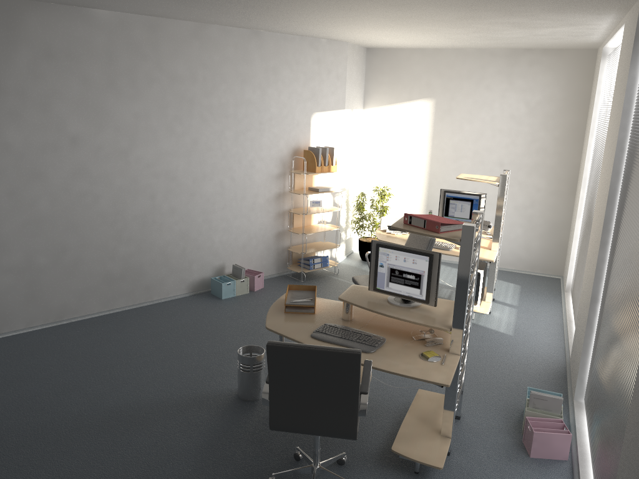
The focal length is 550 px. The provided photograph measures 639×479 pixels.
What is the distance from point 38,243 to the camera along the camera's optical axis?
522cm

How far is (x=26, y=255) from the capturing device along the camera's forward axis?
5170mm

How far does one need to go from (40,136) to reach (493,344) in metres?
4.69

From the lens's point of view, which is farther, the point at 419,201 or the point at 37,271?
the point at 419,201

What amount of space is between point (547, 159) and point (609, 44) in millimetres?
1826

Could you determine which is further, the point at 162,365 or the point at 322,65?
the point at 322,65

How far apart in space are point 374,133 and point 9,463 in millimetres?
6201

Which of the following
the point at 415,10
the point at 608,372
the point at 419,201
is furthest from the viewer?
the point at 419,201

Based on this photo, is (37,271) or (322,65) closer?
(37,271)

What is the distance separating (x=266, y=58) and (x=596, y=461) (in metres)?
5.17

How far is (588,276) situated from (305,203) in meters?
3.77

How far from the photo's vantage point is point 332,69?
23.4ft

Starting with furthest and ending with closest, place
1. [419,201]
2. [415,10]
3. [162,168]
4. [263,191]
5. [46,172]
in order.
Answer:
[419,201], [263,191], [162,168], [46,172], [415,10]

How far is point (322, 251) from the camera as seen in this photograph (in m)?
7.70

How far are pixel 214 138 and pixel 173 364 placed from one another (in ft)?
8.67

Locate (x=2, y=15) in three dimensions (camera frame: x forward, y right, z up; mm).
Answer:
(4648, -2665, 1884)

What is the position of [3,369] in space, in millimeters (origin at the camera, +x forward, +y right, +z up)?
(4570, -2610, -1074)

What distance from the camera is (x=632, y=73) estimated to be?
3.72 metres

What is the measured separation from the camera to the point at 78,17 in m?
5.04

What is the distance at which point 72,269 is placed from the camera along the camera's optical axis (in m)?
5.48

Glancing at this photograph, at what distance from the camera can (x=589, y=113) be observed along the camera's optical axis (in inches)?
270

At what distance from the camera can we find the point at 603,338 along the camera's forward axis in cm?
375

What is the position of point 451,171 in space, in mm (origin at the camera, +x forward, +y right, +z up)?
(7847, 1871, 969)
